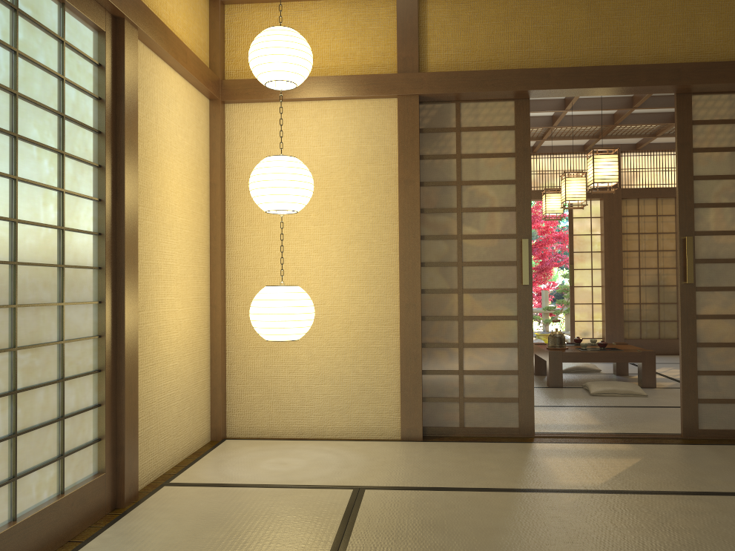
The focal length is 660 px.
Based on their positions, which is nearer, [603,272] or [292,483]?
[292,483]

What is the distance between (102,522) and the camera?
2.80m

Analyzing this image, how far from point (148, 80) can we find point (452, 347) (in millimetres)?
2455

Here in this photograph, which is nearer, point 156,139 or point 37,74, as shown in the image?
point 37,74

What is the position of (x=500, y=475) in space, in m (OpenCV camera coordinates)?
(0.68, 1.03, 3.38)

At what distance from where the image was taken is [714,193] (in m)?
4.24

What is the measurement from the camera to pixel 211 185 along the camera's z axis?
4318 millimetres

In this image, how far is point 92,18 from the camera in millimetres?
2807

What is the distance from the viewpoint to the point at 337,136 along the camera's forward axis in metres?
4.35

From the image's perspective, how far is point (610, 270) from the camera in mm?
9273

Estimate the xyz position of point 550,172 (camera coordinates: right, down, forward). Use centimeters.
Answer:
(264, -149, 946)

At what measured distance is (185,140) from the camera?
389 cm

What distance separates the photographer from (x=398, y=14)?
168 inches

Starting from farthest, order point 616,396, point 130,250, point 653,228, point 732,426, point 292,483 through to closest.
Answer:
point 653,228 > point 616,396 > point 732,426 > point 292,483 > point 130,250

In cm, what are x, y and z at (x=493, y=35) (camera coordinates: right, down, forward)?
(82, -156, 426)

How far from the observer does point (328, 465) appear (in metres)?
3.62

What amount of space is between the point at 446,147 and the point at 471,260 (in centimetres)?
78

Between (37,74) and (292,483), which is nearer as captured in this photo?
(37,74)

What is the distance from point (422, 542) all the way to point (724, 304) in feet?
9.28

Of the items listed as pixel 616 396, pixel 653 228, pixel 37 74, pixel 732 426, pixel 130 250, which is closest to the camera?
pixel 37 74

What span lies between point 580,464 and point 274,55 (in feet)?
9.07

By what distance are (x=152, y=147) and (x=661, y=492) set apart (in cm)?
303

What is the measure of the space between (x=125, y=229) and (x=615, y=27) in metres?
3.25
